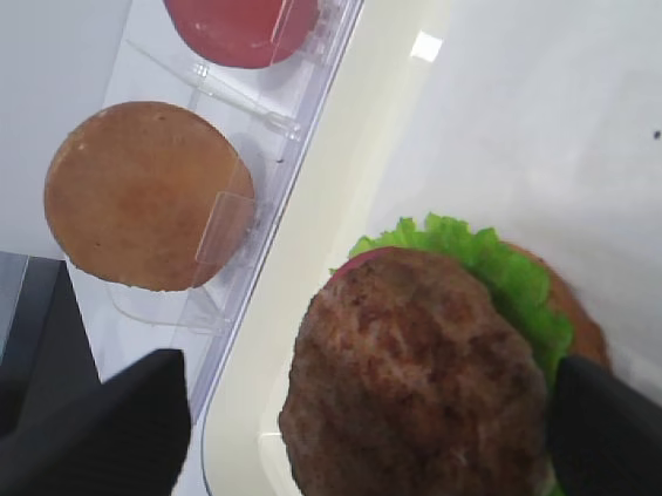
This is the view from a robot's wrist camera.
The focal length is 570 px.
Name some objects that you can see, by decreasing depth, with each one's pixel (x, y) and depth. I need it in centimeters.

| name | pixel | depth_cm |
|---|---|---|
| clear plastic holder | [270, 114] | 31.3 |
| red tomato slice | [230, 33] | 26.6 |

